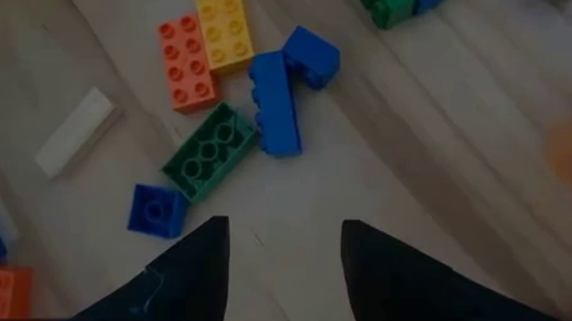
Seen from the camera, of the spot at pixel 512,154 and the spot at pixel 436,306 the further one is the spot at pixel 512,154.
The spot at pixel 363,193 is at a depth of 280mm.
The spot at pixel 293,236 and the spot at pixel 485,238 sit about 119mm from each other.
A straight line from the spot at pixel 512,154 to the spot at pixel 474,120 would be 31mm long.
Along the camera's viewing axis, the spot at pixel 485,238 is 269mm out.
